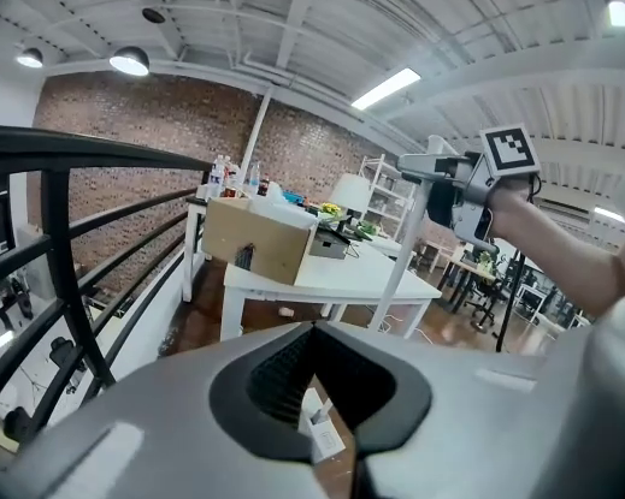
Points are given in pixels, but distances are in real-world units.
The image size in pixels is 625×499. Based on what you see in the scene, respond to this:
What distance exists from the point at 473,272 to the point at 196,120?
4.879 meters

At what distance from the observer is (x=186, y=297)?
1.147 metres

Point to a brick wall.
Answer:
(139, 125)

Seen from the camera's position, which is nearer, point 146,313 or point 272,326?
point 146,313

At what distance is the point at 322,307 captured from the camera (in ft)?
5.456

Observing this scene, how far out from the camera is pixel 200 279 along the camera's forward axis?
1469 millimetres

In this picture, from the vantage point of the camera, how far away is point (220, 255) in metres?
0.411

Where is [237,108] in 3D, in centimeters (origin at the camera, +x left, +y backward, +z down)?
(126.3, -245.3, -237.2)

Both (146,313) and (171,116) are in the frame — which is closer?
(146,313)

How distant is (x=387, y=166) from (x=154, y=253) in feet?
15.283

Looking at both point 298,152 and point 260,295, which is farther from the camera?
point 298,152

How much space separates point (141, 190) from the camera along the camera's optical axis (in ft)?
7.925

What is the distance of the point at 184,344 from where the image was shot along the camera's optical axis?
2.883 ft

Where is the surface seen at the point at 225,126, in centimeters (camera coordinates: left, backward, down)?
(146.2, -251.4, -205.5)

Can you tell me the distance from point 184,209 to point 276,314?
8.869ft

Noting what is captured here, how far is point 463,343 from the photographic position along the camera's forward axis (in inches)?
65.24

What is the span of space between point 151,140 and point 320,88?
2.968 metres

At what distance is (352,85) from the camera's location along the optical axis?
245.0 cm
